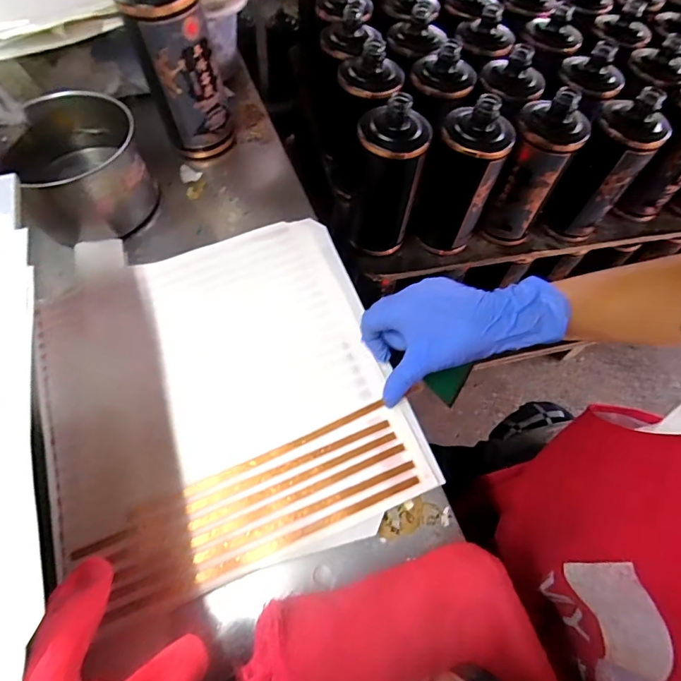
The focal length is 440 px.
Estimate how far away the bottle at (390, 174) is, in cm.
52.6
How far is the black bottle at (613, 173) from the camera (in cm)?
56.8
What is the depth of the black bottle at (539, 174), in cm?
55.4
